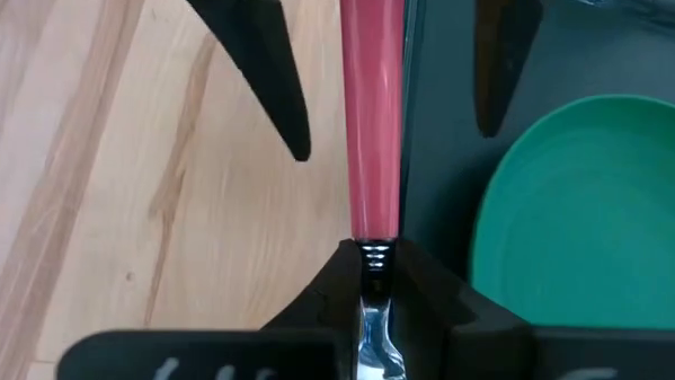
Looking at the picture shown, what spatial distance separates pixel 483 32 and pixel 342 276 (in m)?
0.079

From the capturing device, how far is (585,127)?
22.9 centimetres

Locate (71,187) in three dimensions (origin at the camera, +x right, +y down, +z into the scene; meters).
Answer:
(-0.138, -0.001, 0.187)

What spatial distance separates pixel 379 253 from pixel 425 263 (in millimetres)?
13

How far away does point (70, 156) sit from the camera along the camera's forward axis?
191 millimetres

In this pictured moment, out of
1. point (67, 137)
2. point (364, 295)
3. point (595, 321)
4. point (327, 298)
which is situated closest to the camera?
point (327, 298)

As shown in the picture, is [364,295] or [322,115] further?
[322,115]

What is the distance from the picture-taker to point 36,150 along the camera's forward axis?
0.618 ft

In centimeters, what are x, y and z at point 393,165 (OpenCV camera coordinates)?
(1.5, -0.7, 9.7)

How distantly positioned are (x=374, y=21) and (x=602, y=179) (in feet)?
0.737

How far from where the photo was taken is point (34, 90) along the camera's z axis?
0.196 m

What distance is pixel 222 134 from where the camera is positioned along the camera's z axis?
0.210 m

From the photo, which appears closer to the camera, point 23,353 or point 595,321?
point 23,353

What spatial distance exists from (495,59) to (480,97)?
1.3cm

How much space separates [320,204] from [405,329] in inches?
5.32

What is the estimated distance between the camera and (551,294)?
21.5cm

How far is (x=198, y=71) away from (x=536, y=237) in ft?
0.746

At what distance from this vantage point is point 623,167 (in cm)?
24.3

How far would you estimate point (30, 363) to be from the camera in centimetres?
16.3

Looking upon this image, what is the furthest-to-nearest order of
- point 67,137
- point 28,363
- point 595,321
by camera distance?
point 595,321, point 67,137, point 28,363

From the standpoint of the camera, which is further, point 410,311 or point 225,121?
point 225,121

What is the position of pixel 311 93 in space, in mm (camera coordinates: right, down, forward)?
(-16, -60, 229)

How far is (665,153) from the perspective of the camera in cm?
24.3
